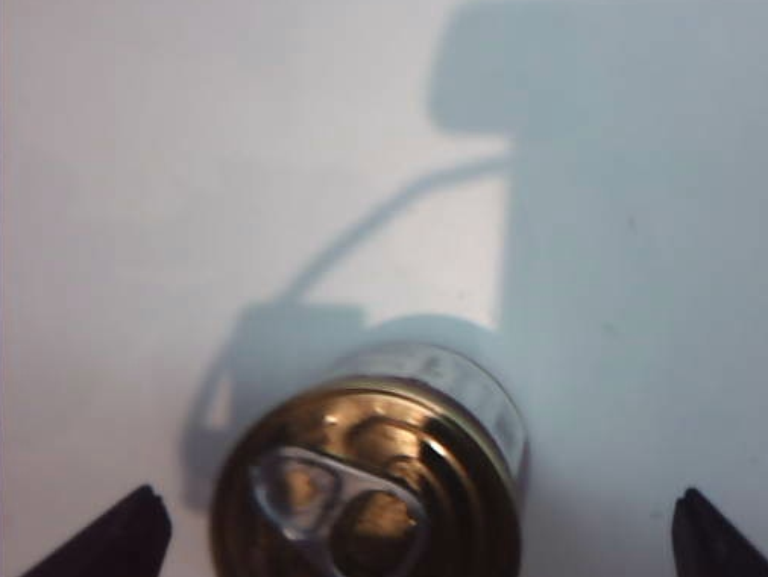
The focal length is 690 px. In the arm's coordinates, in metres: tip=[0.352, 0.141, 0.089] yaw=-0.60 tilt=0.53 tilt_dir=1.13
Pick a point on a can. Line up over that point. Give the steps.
Can: at (369, 494)
Where the gripper would land: (446, 464)
Error right in the image ≈ -0.014 m
Error up in the image ≈ -0.006 m
Image right, in the arm's axes = (cos(yaw), sin(yaw)) = (cos(-0.60), sin(-0.60)) = (0.825, -0.565)
Image up, in the arm's axes = (-sin(yaw), cos(yaw)) = (0.565, 0.825)
Move = error right × image right + error up × image up = -0.014 × (0.825, -0.565) + (-0.006) × (0.565, 0.825) = (-0.015, 0.003) m
Target = tip + move = (0.352, 0.141) + (-0.015, 0.003) = (0.337, 0.144) m
Distance to move = √((-0.015)² + 0.003²) = 0.015 m
Lined up to begin with (within 0.02 m)? 0.015 < 0.02, so yes
